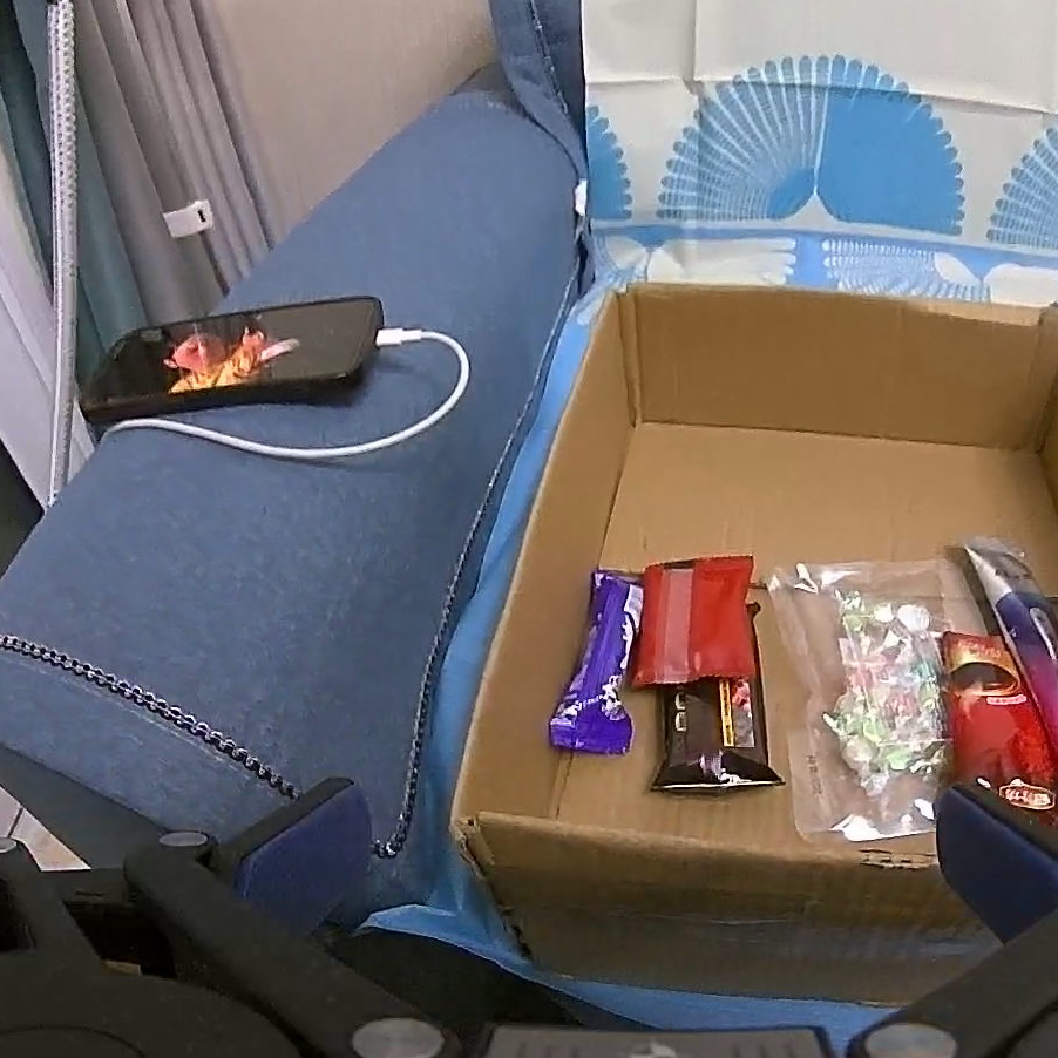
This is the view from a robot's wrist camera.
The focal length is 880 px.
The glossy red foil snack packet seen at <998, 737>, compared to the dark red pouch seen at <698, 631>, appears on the right side in the image.
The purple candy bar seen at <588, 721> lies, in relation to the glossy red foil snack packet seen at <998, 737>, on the left side of it in the image.
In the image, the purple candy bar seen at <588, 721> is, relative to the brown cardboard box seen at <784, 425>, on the left.
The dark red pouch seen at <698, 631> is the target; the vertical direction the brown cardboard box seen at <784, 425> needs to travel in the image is down.
